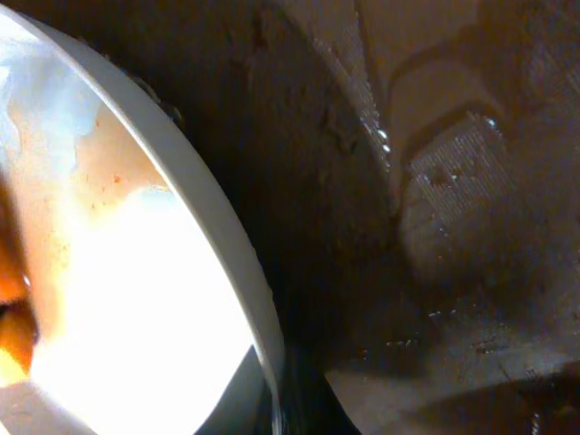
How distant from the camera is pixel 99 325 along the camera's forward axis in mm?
135

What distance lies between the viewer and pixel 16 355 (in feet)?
0.493

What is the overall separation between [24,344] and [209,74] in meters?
0.138

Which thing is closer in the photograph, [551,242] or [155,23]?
[551,242]

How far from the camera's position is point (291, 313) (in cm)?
10.0

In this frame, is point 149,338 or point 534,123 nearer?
point 534,123

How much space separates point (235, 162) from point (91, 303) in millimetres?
81

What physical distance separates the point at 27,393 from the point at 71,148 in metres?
0.128

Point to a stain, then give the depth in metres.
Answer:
(94,157), 0.108 metres

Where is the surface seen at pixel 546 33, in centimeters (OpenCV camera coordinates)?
(3.8, -2.7, 5.8)

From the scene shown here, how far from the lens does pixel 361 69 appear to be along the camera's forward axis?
73mm

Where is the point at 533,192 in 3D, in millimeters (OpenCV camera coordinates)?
(40, -4, 66)

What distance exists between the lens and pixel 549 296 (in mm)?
70

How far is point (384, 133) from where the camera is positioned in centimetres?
7.4

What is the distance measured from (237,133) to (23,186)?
86 mm

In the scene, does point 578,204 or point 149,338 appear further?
point 149,338

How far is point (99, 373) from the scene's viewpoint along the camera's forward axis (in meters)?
0.145

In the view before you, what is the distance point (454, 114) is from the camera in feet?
0.222
